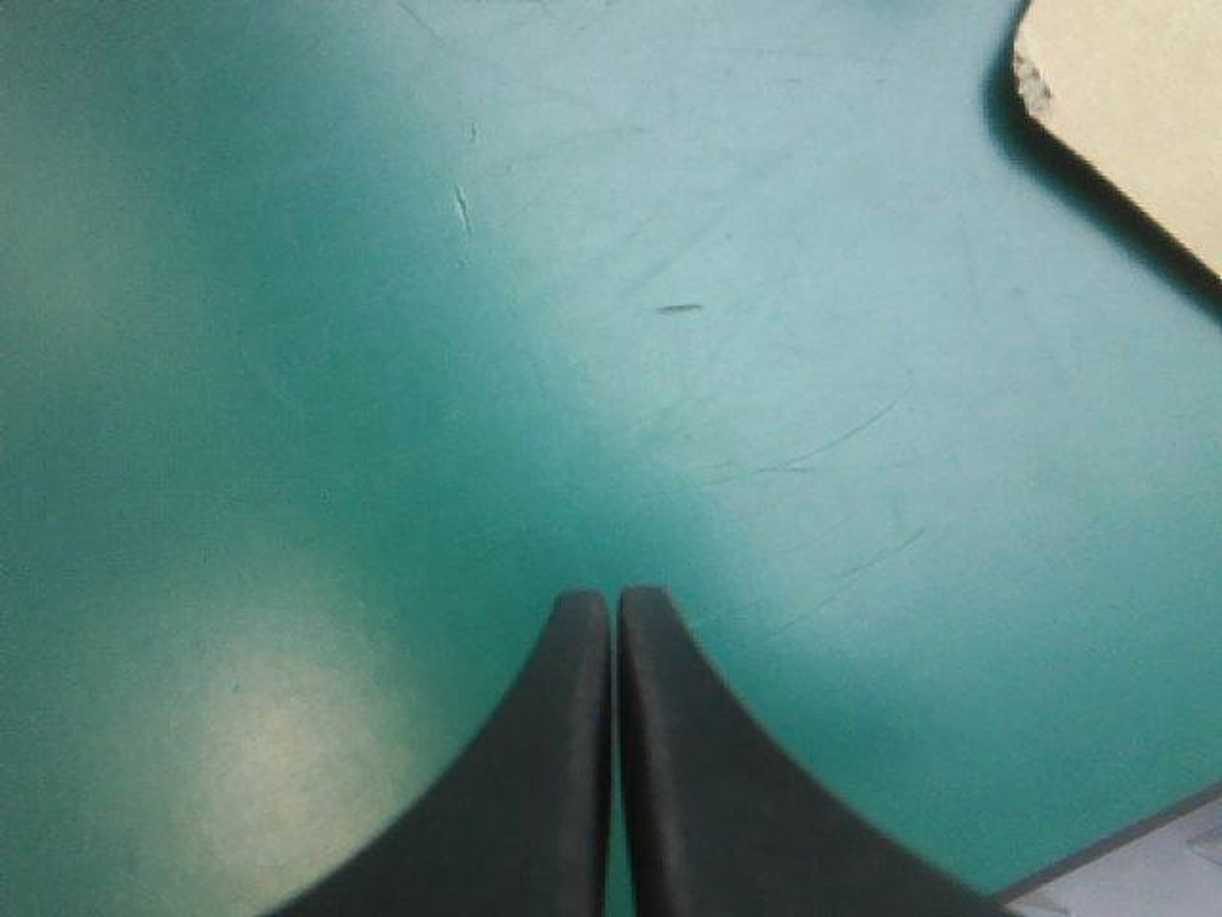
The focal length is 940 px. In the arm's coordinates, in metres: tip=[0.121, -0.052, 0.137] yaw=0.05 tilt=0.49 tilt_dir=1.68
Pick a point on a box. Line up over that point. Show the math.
Box: pixel (1127, 98)
Where the gripper would land: (623, 610)
Offset right in the picture ≈ 0.105 m
Offset up in the picture ≈ 0.100 m
Picture right, in the arm's axes = (cos(yaw), sin(yaw)) = (cos(0.05), sin(0.05)) = (0.999, 0.050)
Picture up, in the arm's axes = (-sin(yaw), cos(yaw)) = (-0.050, 0.999)
Move = offset right * picture right + offset up * picture up = 0.105 * (0.999, 0.050) + 0.100 * (-0.050, 0.999) = (0.100, 0.105) m
New position = tip + move = (0.121, -0.052) + (0.100, 0.105) = (0.221, 0.053) m
Length of the move = sqrt(0.100^2 + 0.105^2) = 0.145 m
Lined up already (within 0.02 m)? 0.145 >= 0.02, so no
